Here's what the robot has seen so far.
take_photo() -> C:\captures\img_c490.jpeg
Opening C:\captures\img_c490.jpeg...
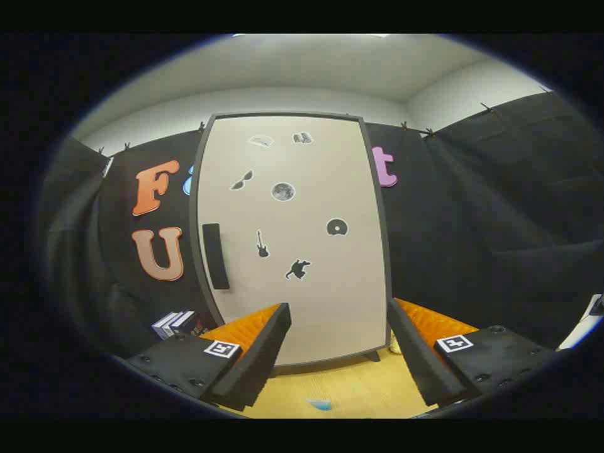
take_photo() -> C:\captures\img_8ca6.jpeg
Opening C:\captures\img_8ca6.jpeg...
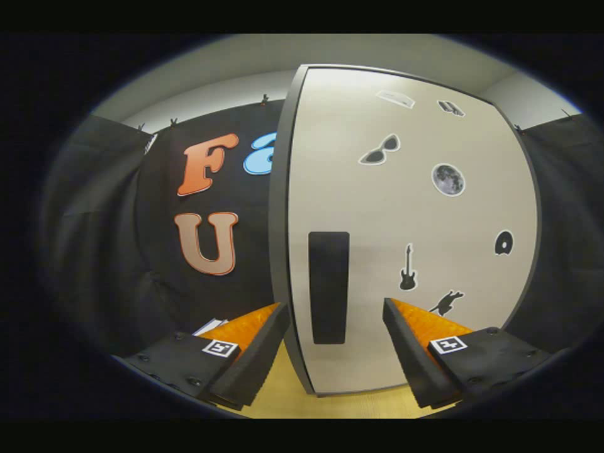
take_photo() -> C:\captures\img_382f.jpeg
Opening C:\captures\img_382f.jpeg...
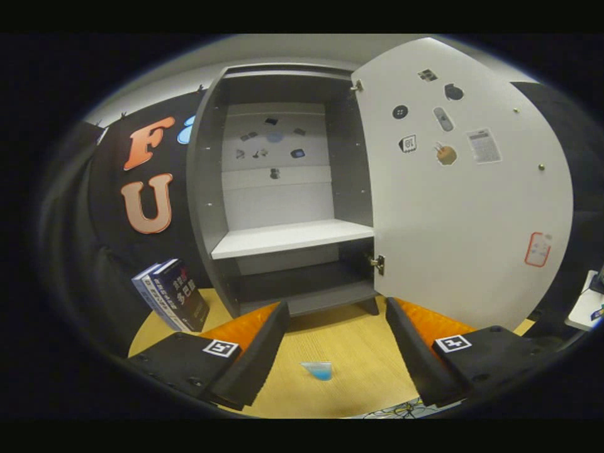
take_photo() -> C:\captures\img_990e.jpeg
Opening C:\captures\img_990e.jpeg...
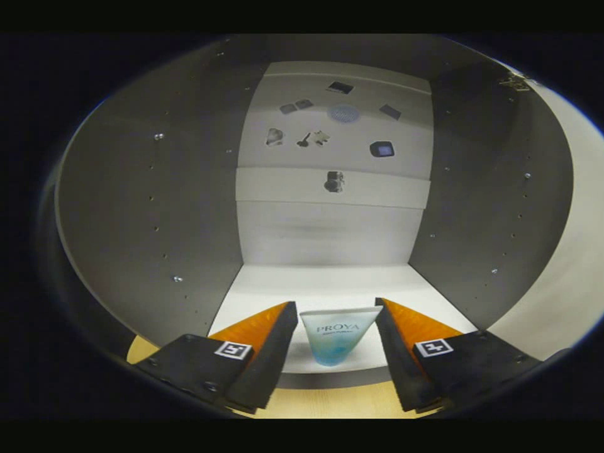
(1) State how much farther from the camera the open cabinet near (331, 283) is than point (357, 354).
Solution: About 16.2 cm.
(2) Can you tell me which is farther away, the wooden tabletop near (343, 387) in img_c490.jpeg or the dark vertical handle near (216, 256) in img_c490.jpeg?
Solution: The wooden tabletop.
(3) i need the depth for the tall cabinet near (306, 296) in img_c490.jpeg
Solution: About 39.3 cm.
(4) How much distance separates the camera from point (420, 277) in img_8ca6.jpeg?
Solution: About 19.0 cm.
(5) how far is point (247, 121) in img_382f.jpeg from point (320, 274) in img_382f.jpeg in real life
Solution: About 70.4 cm.
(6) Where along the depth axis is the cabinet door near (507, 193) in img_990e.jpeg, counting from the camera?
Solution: About 16.3 cm.
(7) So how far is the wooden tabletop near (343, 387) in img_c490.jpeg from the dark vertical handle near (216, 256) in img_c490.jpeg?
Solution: About 54.3 cm.
